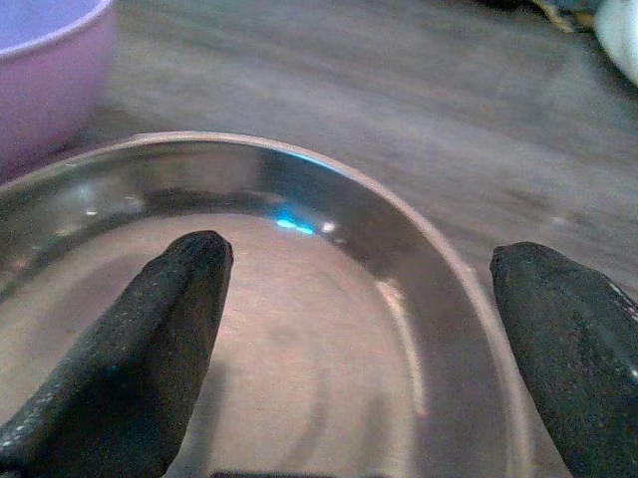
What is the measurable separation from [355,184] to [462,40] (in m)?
0.254

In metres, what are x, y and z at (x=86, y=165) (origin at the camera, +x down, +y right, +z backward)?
(-0.023, -0.080, -0.140)

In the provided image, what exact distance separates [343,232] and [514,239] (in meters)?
0.083

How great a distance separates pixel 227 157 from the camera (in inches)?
6.23

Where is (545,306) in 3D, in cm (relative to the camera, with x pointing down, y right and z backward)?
(1.4, 4.2, -7.4)

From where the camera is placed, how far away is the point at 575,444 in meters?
0.066

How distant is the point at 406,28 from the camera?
33.5 cm

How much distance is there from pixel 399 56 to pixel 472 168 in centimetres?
12.7

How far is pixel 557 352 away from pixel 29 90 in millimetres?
161

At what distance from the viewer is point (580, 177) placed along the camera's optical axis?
230 mm

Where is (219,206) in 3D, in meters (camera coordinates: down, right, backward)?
(-0.011, -0.039, -0.162)

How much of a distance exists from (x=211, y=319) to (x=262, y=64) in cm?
20.7

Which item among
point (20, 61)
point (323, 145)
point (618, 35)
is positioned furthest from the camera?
point (618, 35)

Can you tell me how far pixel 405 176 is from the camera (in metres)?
0.200

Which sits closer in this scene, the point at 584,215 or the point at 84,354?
the point at 84,354

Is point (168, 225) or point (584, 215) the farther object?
point (584, 215)

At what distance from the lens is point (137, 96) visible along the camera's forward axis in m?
0.205

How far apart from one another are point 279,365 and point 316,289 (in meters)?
0.031

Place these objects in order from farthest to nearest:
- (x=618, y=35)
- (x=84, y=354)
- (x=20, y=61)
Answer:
(x=618, y=35), (x=20, y=61), (x=84, y=354)

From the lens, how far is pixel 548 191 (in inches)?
8.47

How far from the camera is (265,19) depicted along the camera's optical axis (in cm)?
29.6

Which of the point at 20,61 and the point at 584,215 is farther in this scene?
the point at 584,215

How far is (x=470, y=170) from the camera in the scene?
214 mm
